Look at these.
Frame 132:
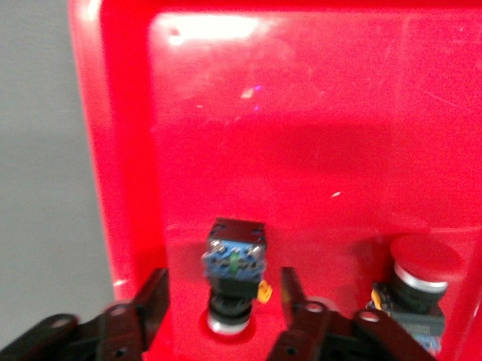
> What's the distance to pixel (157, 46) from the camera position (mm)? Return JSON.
{"answer_mm": 156}
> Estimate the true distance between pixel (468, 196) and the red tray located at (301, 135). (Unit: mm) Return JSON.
{"answer_mm": 108}
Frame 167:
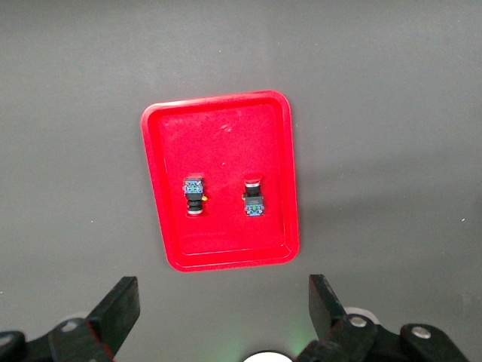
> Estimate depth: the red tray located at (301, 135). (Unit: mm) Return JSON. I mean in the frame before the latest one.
{"answer_mm": 167}
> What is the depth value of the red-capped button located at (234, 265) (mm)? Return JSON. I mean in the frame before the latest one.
{"answer_mm": 167}
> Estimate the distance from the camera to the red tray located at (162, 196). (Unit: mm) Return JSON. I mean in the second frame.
{"answer_mm": 569}
